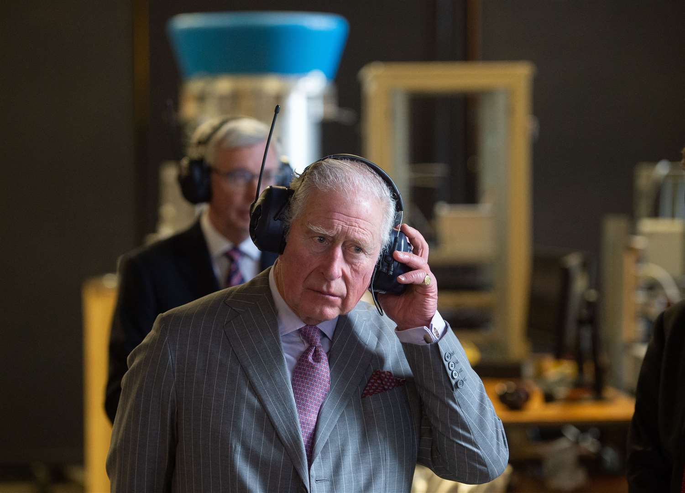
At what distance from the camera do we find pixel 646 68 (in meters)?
11.2

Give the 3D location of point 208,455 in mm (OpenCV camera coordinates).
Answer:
(-220, 344, 2775)

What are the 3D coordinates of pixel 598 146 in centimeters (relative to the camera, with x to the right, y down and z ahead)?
(169, -66, 1115)

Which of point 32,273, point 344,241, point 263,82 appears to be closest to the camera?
point 344,241

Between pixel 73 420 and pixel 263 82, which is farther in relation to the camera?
pixel 73 420

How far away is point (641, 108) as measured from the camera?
1116cm

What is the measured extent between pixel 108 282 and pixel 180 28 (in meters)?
1.46

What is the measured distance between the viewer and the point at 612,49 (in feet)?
36.5

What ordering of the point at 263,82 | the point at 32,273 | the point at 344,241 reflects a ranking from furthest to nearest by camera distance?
1. the point at 32,273
2. the point at 263,82
3. the point at 344,241

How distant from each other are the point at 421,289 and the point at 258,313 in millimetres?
294

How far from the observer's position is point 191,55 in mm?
8578

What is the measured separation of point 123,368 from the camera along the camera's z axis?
4.07 meters

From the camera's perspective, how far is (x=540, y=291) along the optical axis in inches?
342

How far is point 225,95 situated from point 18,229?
2.95m

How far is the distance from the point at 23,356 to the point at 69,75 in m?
1.84

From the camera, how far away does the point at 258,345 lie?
2906mm

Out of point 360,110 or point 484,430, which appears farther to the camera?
point 360,110

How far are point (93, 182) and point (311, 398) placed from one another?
8233 mm

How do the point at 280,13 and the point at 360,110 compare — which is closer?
the point at 280,13

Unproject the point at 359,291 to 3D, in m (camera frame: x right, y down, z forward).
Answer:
(0.03, 0.08, 2.87)

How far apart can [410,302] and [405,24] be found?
8389 mm

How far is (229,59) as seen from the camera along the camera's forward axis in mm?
8219

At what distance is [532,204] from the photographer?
11.1 m
